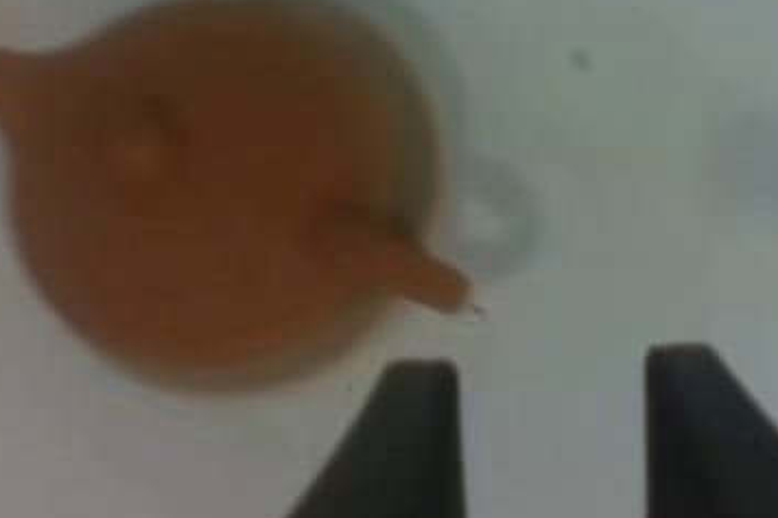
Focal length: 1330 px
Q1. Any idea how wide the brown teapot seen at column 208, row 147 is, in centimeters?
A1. around 9.3 cm

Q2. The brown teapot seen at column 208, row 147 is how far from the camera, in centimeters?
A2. around 29.2 cm

